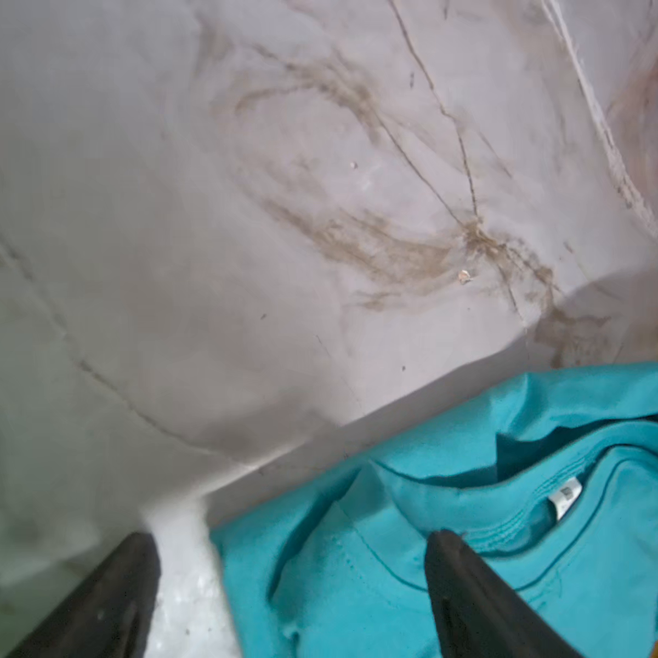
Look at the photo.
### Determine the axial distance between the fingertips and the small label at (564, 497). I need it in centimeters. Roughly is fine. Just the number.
4

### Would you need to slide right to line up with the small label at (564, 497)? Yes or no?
Yes.

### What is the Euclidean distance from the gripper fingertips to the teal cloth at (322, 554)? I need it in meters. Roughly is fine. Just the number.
0.01

